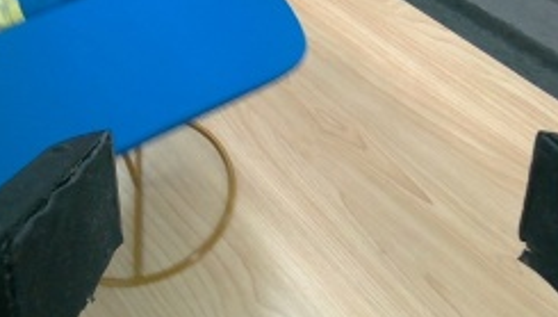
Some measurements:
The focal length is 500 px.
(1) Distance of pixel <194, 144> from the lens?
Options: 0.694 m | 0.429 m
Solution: 0.429 m
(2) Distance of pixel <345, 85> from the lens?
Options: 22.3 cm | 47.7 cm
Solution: 47.7 cm
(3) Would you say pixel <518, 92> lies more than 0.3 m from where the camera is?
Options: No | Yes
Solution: Yes
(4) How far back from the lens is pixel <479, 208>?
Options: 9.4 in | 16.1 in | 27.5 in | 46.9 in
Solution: 16.1 in
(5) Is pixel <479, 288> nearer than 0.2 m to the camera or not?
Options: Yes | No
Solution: No
